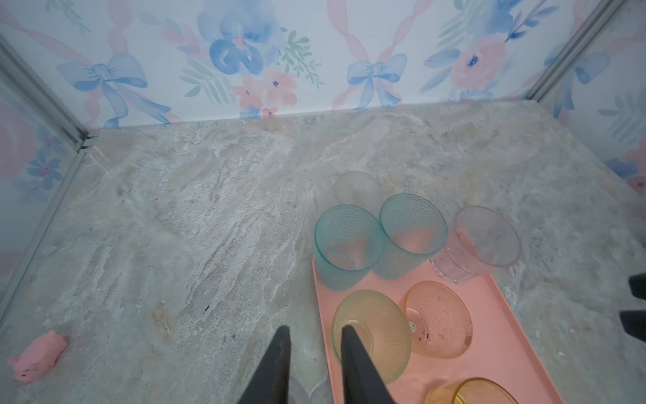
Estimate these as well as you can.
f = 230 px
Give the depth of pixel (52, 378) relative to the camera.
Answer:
About 27.1 centimetres.
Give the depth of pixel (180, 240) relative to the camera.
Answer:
About 37.1 centimetres.
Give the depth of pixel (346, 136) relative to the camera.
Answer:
About 52.2 centimetres.
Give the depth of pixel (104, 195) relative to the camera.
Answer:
About 41.0 centimetres.
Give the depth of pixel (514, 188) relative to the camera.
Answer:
About 46.2 centimetres.
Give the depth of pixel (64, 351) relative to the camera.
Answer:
About 28.6 centimetres.
